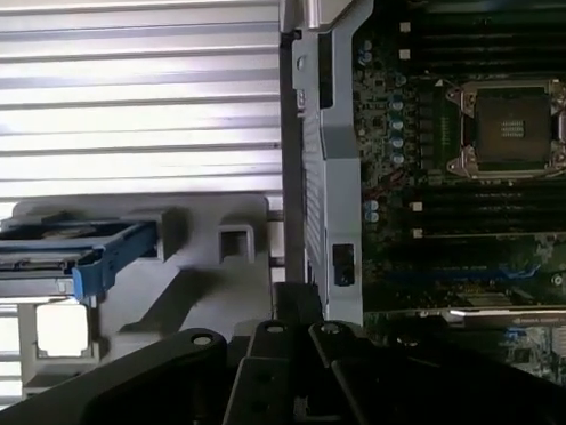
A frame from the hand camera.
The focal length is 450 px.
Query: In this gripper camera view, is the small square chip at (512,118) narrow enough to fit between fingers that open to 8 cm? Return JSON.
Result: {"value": true}
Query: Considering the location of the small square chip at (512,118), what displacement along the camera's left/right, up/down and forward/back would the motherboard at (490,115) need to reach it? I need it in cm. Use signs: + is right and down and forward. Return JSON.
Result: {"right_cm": 1.8, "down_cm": 0.2, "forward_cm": 0.0}
